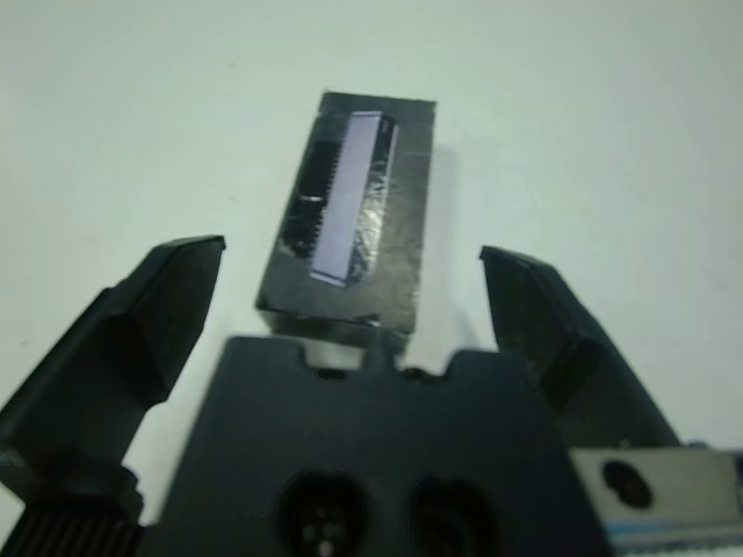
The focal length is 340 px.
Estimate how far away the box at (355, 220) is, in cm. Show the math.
Physical size ≈ 5.0 cm
Edges: (284, 213), (423, 227)
Size in pixels = √((423 − 284)² + (227 − 213)²) = 140 px
Distance from the camera = focal length × physical size / size in pixels = 340 × 5.0 / 140 = 12.1 cm
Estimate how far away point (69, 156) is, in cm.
18.4
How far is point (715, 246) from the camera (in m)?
0.144
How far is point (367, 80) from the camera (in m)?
0.202
